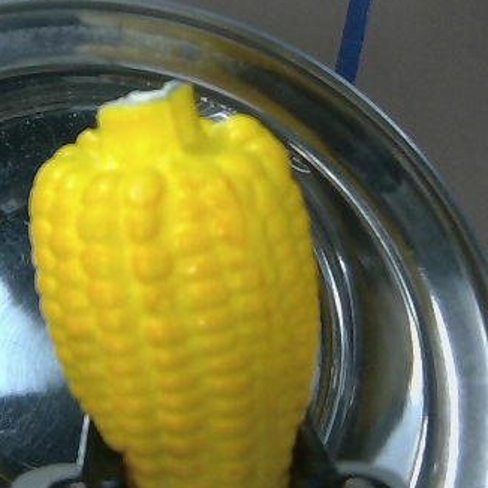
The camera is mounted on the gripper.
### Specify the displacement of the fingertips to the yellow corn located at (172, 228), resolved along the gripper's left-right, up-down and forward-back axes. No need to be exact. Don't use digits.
one centimetre left; five centimetres up; three centimetres back

